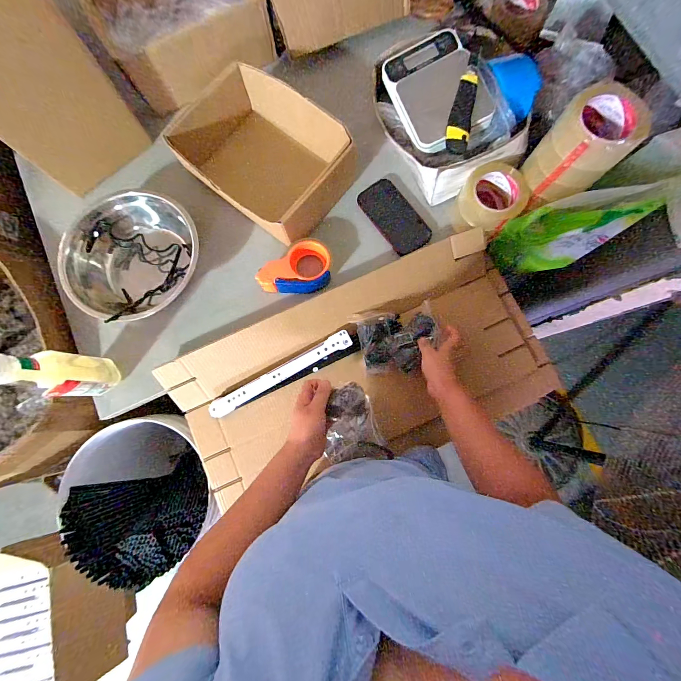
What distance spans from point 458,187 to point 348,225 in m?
0.219

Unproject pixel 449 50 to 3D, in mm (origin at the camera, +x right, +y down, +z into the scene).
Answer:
(203, -539, 579)

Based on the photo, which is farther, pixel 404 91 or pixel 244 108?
pixel 244 108

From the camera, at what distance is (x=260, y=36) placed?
0.676m

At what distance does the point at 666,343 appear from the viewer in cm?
53.8

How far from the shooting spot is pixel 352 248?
0.639 metres

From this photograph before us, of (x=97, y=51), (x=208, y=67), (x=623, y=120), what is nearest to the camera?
(x=623, y=120)

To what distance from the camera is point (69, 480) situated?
624mm

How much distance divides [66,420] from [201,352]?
28.9 centimetres

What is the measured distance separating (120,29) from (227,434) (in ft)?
2.972

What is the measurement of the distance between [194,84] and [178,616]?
93.1cm

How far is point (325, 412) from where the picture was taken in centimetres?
47.4

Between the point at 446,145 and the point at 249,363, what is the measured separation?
1.794 ft

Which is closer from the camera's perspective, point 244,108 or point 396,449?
point 396,449

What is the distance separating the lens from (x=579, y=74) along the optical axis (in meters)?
0.626

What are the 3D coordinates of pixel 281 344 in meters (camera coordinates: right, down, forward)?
(-0.117, 0.008, 0.625)

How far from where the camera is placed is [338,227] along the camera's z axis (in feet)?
2.107

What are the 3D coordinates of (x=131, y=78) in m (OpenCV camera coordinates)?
(-0.422, -0.529, 0.629)

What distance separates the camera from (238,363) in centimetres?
61.6

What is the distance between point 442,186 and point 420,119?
4.88 inches

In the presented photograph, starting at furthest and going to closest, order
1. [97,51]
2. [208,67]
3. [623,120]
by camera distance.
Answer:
[208,67], [97,51], [623,120]

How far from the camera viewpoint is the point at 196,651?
0.250 metres

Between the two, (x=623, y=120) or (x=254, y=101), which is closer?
(x=623, y=120)
